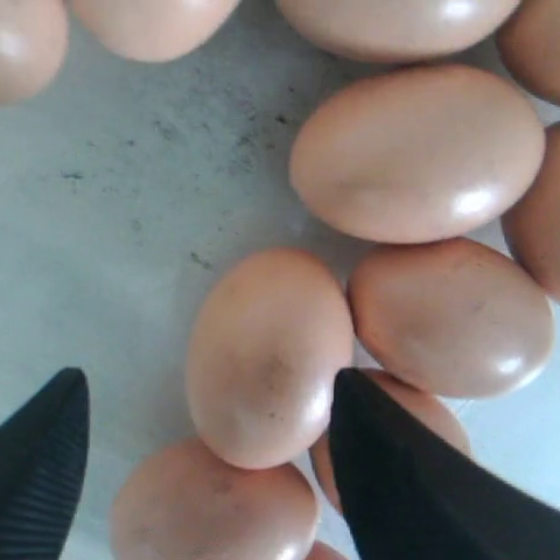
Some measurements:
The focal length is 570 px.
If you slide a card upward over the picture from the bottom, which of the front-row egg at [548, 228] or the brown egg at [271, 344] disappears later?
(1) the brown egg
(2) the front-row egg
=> 2
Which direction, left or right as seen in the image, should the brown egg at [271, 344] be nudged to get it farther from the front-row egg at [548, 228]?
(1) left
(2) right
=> 1
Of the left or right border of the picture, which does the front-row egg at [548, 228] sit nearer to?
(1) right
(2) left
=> 1
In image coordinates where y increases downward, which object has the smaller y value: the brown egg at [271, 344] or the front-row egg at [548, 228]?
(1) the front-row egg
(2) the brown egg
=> 1
